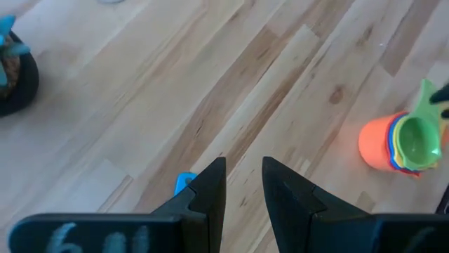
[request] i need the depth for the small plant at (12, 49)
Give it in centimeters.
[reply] 19 cm.
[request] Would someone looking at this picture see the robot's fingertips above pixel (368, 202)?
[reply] Yes.
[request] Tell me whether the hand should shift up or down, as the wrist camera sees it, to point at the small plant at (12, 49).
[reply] Up.
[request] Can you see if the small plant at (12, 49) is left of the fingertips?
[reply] Yes.
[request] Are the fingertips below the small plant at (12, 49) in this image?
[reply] Yes.
